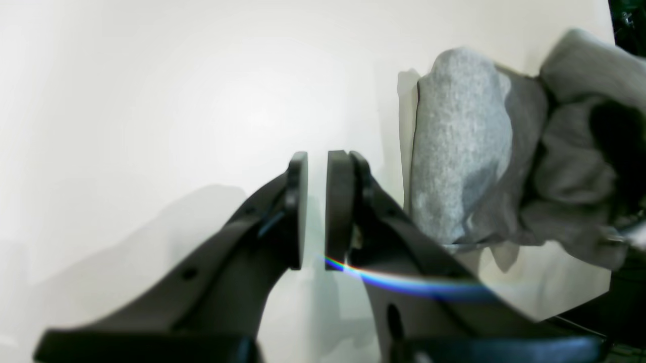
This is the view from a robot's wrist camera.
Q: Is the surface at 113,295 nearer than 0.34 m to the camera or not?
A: Yes
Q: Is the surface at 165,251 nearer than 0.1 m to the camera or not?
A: No
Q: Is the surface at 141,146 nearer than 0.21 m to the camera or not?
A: Yes
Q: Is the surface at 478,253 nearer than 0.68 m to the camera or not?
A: Yes
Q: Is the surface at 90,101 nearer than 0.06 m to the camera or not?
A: No
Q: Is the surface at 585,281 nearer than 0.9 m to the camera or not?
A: Yes
